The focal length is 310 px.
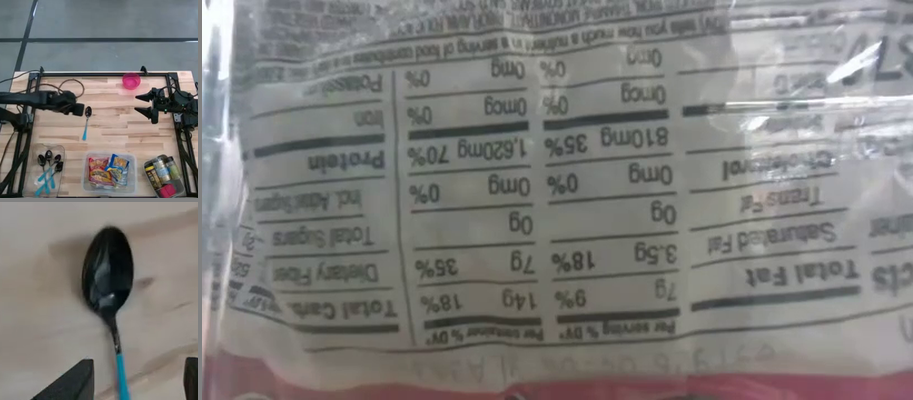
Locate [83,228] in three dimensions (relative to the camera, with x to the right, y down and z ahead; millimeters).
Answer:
(-11, -53, 231)

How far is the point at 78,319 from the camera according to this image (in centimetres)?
22.7

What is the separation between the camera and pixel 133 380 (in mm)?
241

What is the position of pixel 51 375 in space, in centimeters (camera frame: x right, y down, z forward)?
(-3.3, 5.3, 21.9)

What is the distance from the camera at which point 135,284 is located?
24.4cm

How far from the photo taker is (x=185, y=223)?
10.43 inches

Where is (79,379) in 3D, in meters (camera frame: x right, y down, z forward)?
(-0.005, 0.021, 0.085)

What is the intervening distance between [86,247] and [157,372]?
0.114 meters

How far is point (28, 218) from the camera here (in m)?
0.217

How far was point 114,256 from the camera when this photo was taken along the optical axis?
0.698 ft

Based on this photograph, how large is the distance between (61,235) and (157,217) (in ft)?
0.268

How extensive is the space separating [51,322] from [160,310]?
0.089 m

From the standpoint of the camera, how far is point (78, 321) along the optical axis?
22.7cm

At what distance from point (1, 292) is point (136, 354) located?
4.36 inches

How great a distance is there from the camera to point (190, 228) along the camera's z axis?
0.874 ft

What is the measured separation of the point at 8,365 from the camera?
0.209m

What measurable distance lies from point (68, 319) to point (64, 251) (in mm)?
49

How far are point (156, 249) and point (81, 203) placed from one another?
0.228 ft
